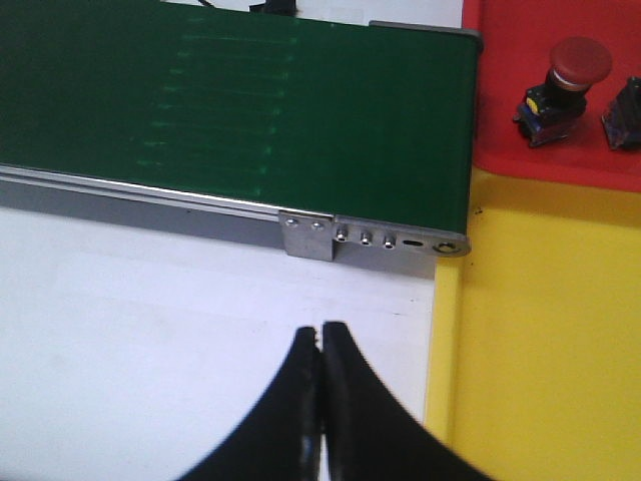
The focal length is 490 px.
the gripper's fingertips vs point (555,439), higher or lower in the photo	higher
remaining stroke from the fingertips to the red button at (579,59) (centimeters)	23
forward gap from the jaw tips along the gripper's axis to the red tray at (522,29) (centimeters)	36
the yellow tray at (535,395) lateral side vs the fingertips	right
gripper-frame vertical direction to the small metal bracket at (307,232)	down
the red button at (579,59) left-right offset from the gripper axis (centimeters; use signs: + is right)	16
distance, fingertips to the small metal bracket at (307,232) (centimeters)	19
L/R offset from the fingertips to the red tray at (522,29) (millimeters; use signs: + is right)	170
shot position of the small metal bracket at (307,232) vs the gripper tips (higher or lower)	higher
